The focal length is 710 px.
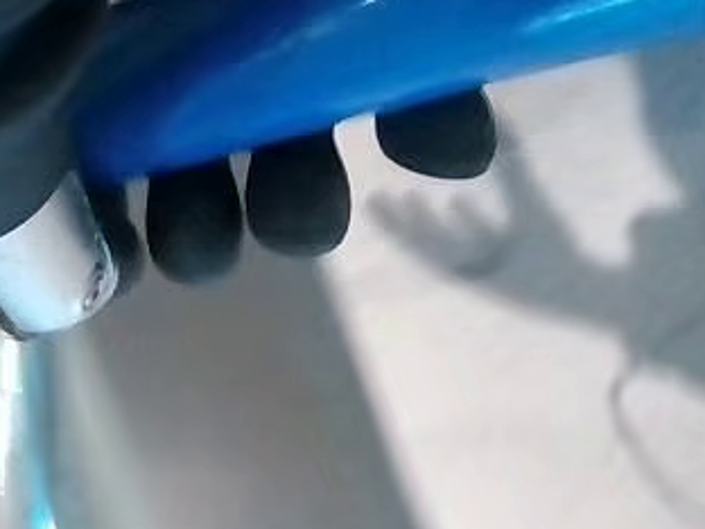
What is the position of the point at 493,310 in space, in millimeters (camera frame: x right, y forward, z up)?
(80, 449, -26)

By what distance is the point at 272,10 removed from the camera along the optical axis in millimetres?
94

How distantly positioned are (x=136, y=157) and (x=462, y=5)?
5.6cm

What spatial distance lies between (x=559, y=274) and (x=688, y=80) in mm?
121

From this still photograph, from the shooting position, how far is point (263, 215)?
0.124m

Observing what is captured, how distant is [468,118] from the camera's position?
0.130 meters

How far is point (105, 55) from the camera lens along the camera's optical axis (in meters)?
0.106

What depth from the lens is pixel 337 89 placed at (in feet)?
0.321

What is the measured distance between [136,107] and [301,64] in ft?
0.092

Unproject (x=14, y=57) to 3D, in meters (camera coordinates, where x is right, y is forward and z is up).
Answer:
(-0.031, 0.060, 0.019)

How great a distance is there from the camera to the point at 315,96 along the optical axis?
0.325 ft

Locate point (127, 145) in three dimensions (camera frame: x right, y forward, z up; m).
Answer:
(-0.036, 0.110, 0.019)

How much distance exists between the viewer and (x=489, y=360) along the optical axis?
458mm

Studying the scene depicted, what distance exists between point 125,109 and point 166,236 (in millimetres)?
24

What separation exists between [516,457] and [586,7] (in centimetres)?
42.4

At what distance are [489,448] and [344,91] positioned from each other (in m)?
0.409

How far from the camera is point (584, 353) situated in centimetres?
45.7

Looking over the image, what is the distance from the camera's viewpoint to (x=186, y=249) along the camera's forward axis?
0.122 m
